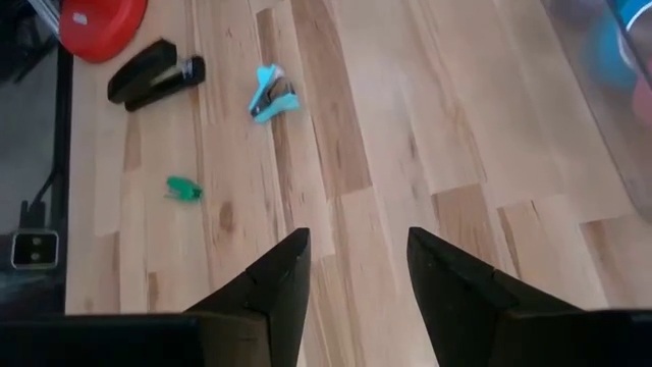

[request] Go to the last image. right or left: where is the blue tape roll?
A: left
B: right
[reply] B
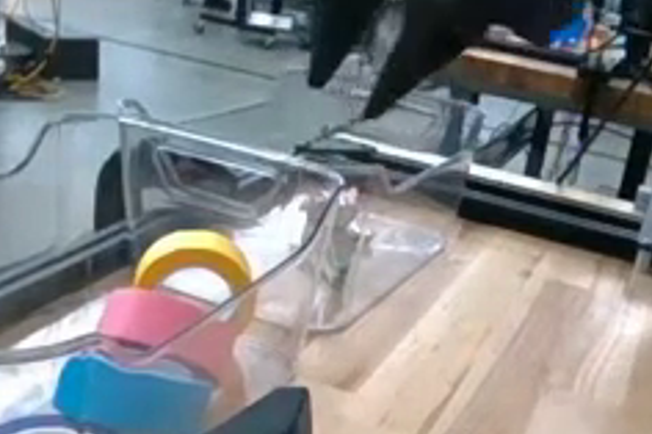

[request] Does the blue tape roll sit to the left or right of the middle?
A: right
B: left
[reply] B
